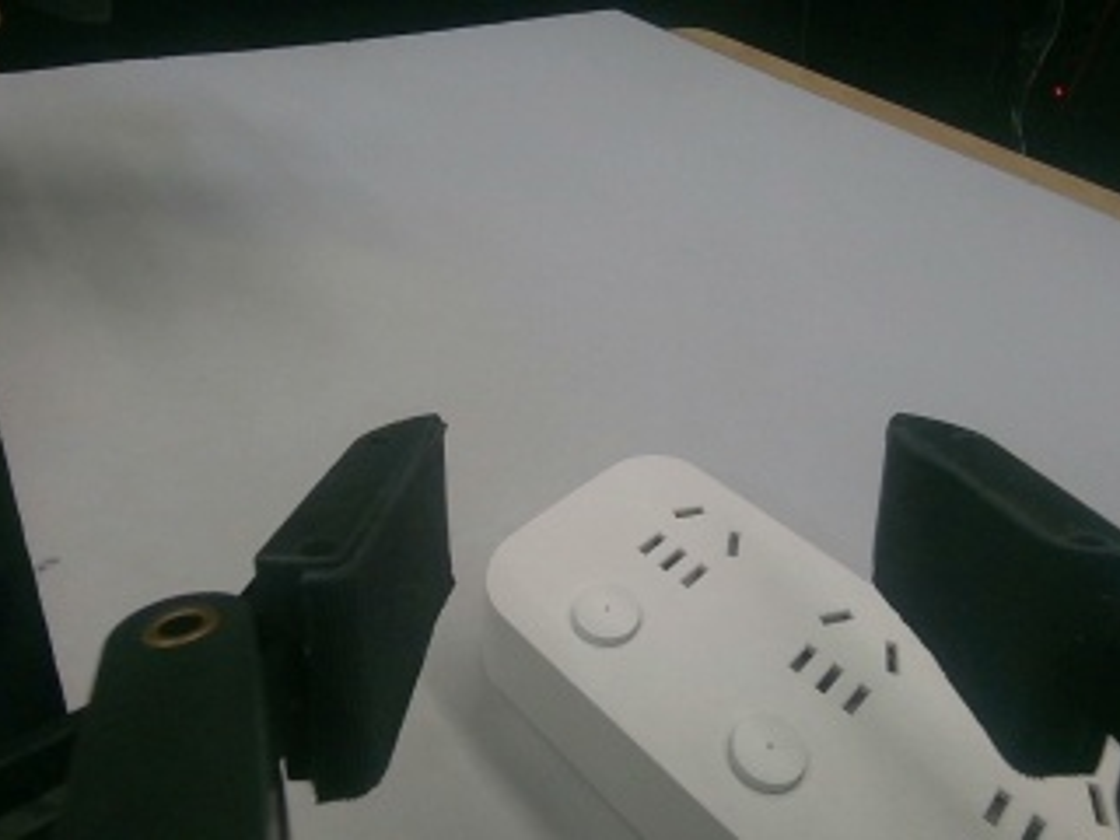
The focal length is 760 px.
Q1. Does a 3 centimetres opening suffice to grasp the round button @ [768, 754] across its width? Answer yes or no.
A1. Yes

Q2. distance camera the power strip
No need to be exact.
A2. 16 centimetres

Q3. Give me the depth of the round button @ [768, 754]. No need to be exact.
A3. 14 centimetres

